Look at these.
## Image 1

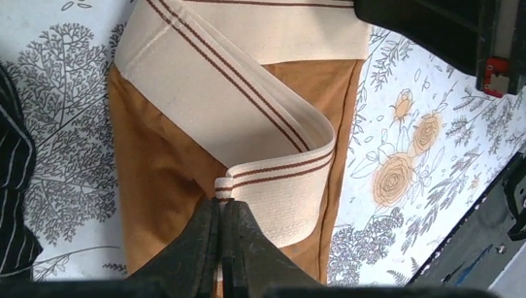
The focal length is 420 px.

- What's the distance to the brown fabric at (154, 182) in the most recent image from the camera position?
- 17.4 cm.
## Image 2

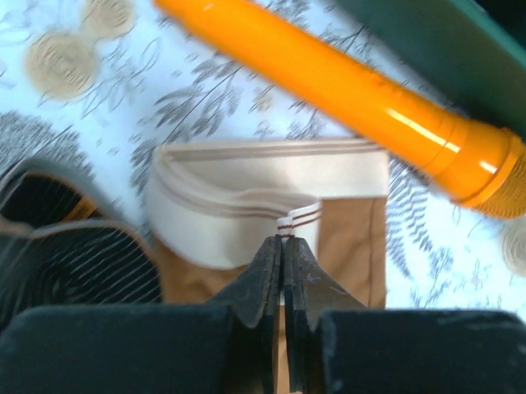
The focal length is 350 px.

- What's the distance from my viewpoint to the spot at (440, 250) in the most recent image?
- 22.1 cm.
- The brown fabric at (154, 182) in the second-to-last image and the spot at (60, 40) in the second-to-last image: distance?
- 6.7 cm.
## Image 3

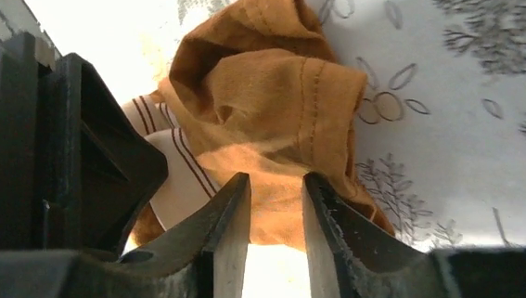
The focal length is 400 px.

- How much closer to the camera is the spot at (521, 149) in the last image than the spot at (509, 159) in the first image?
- 30.3 cm.
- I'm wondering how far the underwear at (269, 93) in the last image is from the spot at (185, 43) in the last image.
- 3.9 cm.
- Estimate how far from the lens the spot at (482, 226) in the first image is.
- 40.2 cm.
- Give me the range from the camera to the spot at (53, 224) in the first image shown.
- 18.0 cm.
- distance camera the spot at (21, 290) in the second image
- 18.3 cm.
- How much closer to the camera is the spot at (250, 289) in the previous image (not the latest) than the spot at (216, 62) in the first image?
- 7.1 cm.
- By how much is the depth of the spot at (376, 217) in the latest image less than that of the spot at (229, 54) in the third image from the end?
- 2.5 cm.
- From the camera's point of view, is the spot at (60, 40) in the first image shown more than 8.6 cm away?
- Yes.
